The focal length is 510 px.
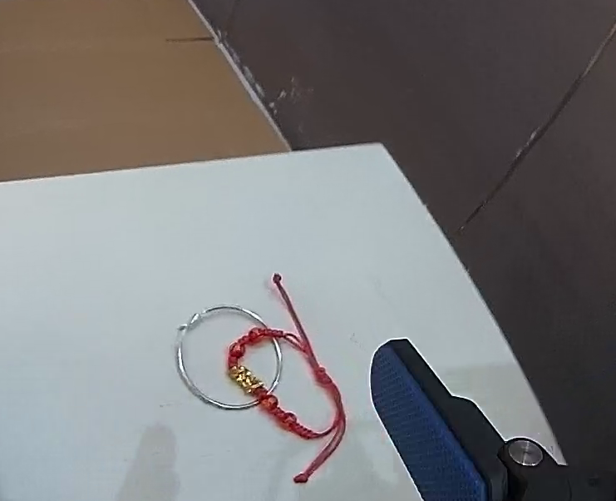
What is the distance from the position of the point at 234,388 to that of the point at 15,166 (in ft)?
2.340

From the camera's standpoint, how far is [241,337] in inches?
9.44

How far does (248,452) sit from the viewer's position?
0.696 feet

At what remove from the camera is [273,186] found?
1.005 feet

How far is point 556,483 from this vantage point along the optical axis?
0.069m

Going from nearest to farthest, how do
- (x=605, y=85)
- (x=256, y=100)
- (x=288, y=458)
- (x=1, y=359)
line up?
(x=1, y=359) → (x=288, y=458) → (x=605, y=85) → (x=256, y=100)

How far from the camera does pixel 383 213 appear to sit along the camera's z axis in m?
0.333

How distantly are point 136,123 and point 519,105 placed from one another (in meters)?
0.676

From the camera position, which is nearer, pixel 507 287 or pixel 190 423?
pixel 190 423

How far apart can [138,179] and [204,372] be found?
115mm

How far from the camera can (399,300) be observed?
11.69 inches

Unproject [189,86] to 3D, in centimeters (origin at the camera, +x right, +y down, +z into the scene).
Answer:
(-24.6, -34.9, 103.4)

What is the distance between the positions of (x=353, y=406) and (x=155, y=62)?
0.993 m

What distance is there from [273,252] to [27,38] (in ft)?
3.241

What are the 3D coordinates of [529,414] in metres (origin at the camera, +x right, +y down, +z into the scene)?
(0.142, 0.101, 0.288)

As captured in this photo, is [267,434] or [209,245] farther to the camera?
[209,245]

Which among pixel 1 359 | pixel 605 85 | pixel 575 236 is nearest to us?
pixel 1 359

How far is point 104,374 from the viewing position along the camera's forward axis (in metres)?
0.202

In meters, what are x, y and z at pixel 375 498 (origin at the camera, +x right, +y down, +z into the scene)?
(0.038, 0.117, 0.223)

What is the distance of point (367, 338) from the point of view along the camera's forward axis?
272 millimetres

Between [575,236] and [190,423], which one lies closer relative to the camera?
[190,423]

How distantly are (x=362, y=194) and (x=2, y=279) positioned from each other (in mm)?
224

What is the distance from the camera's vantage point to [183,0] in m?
1.243
